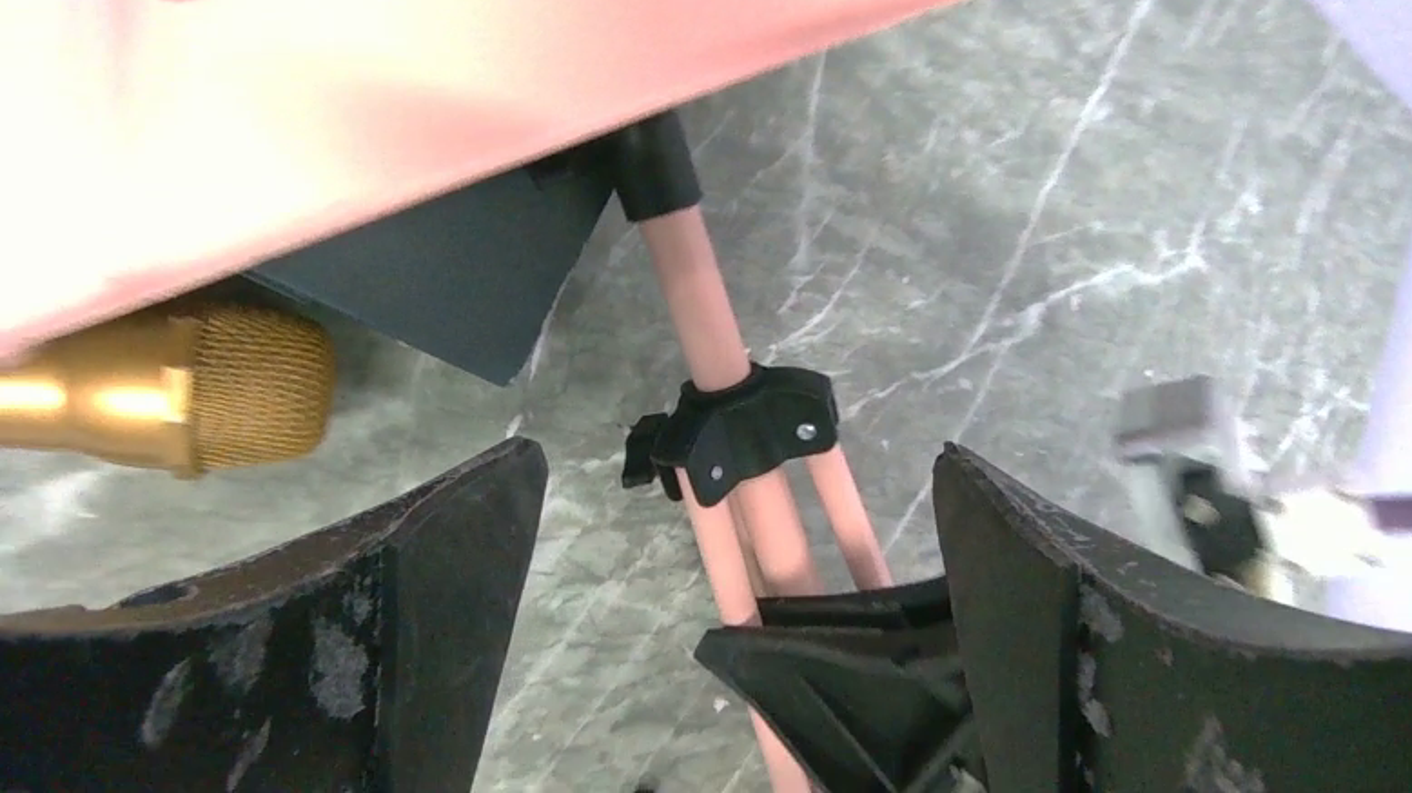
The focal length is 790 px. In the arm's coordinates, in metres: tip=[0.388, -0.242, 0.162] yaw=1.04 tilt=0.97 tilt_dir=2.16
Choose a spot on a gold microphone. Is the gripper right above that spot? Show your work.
Gold microphone: pixel (184, 392)
Where the gripper would land: (525, 392)
Error right in the image: about -0.095 m
Error up in the image: about 0.007 m
Image right, in the arm's axes = (cos(yaw), sin(yaw)) = (cos(1.04), sin(1.04)) = (0.506, 0.862)
Image up, in the arm's axes = (-sin(yaw), cos(yaw)) = (-0.862, 0.506)
Move = error right * image right + error up * image up = -0.095 * (0.506, 0.862) + 0.007 * (-0.862, 0.506) = (-0.054, -0.078) m
New position = tip + move = (0.388, -0.242) + (-0.054, -0.078) = (0.334, -0.320) m
Length of the move = sqrt((-0.054)^2 + (-0.078)^2) = 0.095 m
Lined up (within 0.02 m)? 0.095 >= 0.02, so no
